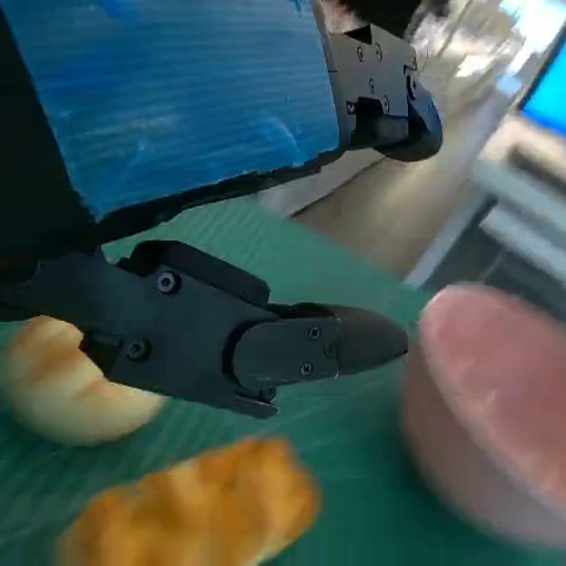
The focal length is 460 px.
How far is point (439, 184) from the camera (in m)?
2.647
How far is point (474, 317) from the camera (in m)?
0.374
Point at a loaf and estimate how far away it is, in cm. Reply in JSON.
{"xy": [192, 506], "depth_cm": 19.3}
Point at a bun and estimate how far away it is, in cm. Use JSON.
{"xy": [57, 383], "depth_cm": 21.1}
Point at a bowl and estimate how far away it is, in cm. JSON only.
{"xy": [530, 425], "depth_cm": 37.5}
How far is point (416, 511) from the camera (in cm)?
30.4
